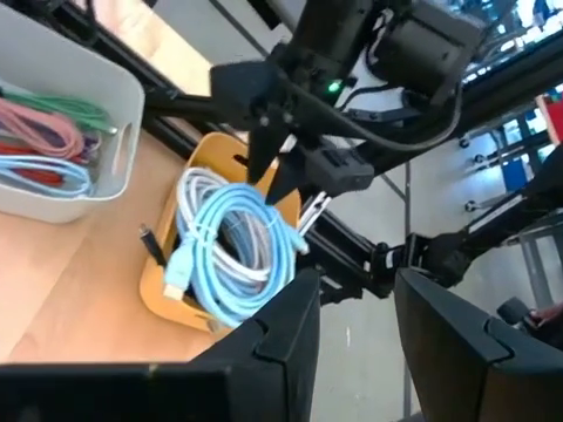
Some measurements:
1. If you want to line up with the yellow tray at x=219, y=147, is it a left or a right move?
The answer is left.
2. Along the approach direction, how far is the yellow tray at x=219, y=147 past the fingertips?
Roughly 34.1 centimeters ahead of the tips.
